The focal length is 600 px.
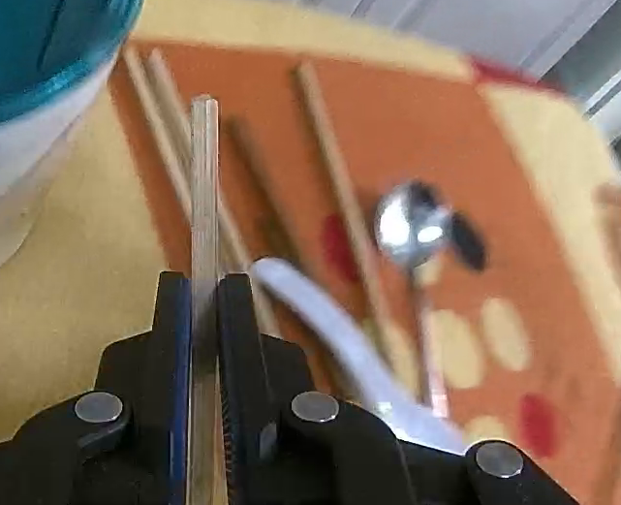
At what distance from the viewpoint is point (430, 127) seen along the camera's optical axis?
0.35 meters

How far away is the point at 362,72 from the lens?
0.34 meters

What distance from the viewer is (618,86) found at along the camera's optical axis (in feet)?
3.05

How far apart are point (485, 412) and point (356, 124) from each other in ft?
0.54

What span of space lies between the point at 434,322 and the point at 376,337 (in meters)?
0.04

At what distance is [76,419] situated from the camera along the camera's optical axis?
0.08 metres

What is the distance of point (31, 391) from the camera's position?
0.18m

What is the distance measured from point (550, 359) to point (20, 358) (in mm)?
266

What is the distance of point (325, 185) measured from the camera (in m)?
0.29

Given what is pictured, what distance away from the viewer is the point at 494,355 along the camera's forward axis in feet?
0.96

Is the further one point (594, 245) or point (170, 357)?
point (594, 245)

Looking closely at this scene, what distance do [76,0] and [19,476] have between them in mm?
123

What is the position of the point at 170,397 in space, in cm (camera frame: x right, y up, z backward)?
(-2.0, -2.2, -8.5)

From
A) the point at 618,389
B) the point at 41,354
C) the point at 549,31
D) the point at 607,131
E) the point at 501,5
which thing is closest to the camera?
the point at 41,354

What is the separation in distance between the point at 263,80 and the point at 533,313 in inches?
7.74

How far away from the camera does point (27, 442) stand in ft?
0.23

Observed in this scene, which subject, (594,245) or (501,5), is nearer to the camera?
(594,245)

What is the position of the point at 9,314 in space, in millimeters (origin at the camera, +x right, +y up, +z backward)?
(-103, -25, -189)

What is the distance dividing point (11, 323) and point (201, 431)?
0.331 ft

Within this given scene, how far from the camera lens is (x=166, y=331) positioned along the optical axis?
0.10m

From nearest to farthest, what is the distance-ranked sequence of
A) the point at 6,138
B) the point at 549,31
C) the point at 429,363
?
the point at 6,138, the point at 429,363, the point at 549,31

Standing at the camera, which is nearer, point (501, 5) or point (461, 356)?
point (461, 356)

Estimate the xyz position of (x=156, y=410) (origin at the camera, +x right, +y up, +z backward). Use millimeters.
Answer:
(-21, -23, -82)
